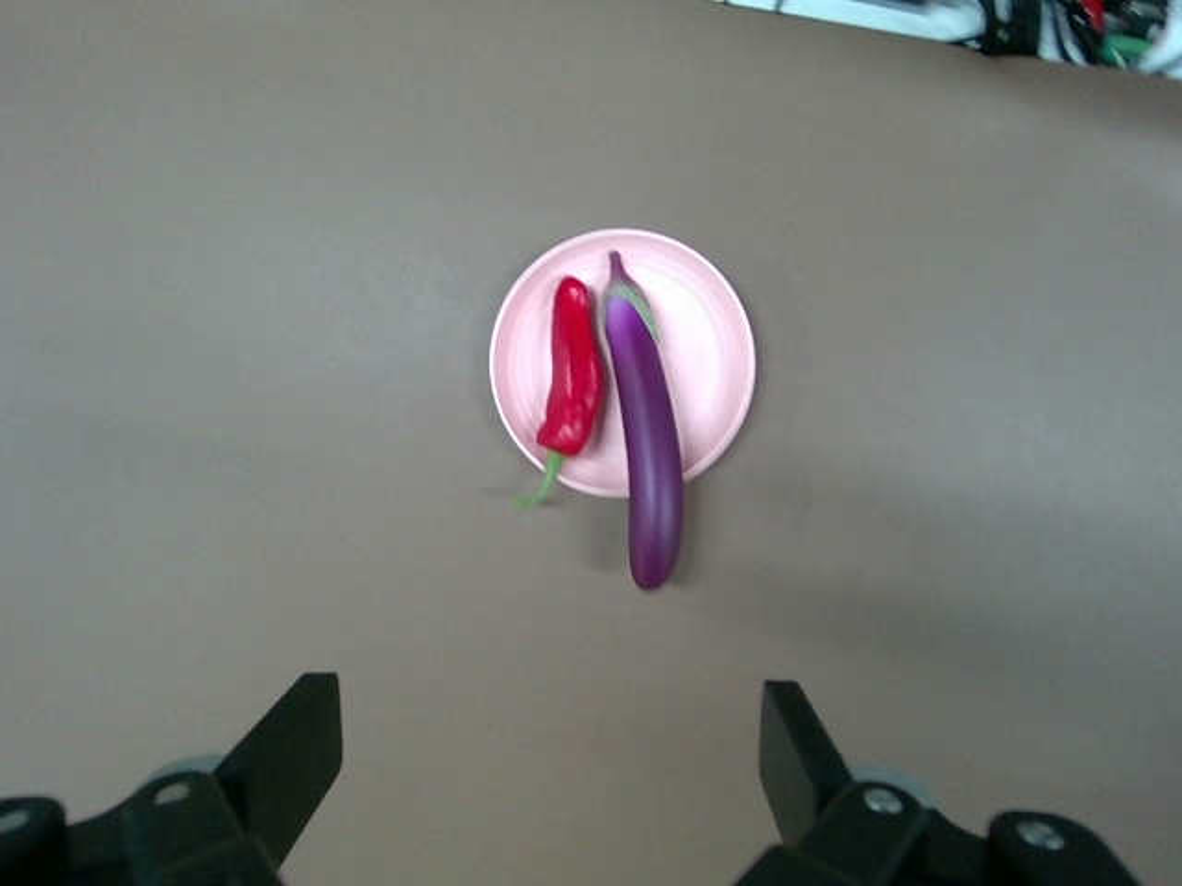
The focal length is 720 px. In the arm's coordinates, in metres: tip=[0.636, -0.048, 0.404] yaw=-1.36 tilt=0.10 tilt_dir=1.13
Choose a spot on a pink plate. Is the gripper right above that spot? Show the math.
Pink plate: pixel (708, 346)
Going straight down, the gripper lands at: (627, 515)
Gap right in the picture: about 0.065 m
Gap up in the picture: about 0.130 m
Picture right, in the arm's axes = (cos(yaw), sin(yaw)) = (cos(-1.36), sin(-1.36)) = (0.209, -0.978)
Picture up, in the arm's axes = (-sin(yaw), cos(yaw)) = (0.978, 0.209)
Move = gap right * picture right + gap up * picture up = 0.065 * (0.209, -0.978) + 0.130 * (0.978, 0.209) = (0.141, -0.036) m
New position = tip + move = (0.636, -0.048) + (0.141, -0.036) = (0.777, -0.084) m
Length of the move = sqrt(0.141^2 + (-0.036)^2) = 0.146 m
Lined up (within 0.02 m)? 0.146 >= 0.02, so no
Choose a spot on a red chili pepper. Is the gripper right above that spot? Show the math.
Red chili pepper: pixel (577, 383)
Going straight down, the gripper lands at: (627, 515)
Gap right in the picture: about -0.033 m
Gap up in the picture: about 0.103 m
Picture right, in the arm's axes = (cos(yaw), sin(yaw)) = (cos(-1.36), sin(-1.36)) = (0.209, -0.978)
Picture up, in the arm's axes = (-sin(yaw), cos(yaw)) = (0.978, 0.209)
Move = gap right * picture right + gap up * picture up = -0.033 * (0.209, -0.978) + 0.103 * (0.978, 0.209) = (0.094, 0.054) m
New position = tip + move = (0.636, -0.048) + (0.094, 0.054) = (0.730, 0.006) m
Length of the move = sqrt(0.094^2 + 0.054^2) = 0.108 m
Lined up (within 0.02 m)? 0.108 >= 0.02, so no
